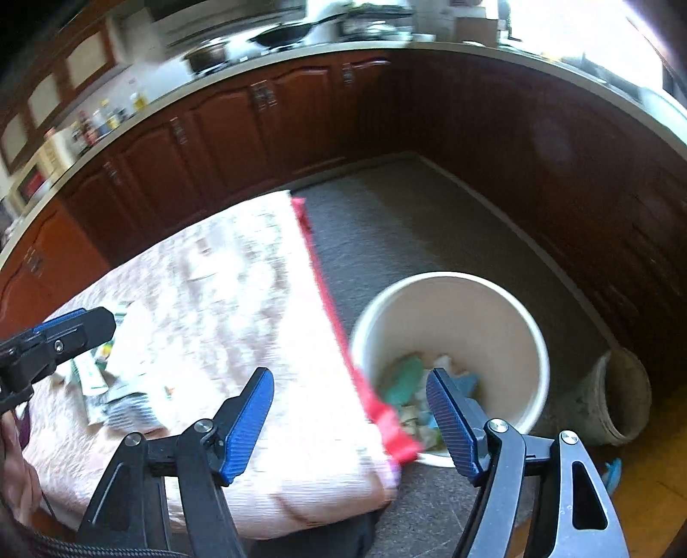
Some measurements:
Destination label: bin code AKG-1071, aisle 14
Between the point at <370, 141> and the point at <150, 183>, which is further from where the shot was taken?
point at <370, 141>

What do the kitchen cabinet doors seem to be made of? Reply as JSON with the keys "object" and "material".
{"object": "cabinet doors", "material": "wood"}

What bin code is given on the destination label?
AKG-1071

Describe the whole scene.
This is a kitchen with dark reddish-brown cabinets running along the walls and pans sitting on the counter. In front is a surface covered by a pale patterned cloth with a red edge, with some crumpled items on its left side. A large white bucket with a few things inside stands on the grey floor, and black gripper fingers with blue pads reach in from the bottom.

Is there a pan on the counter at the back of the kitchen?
Yes, there is.

What distance separates the white bucket located at <472, 326> from the camera, in inches?
16.7

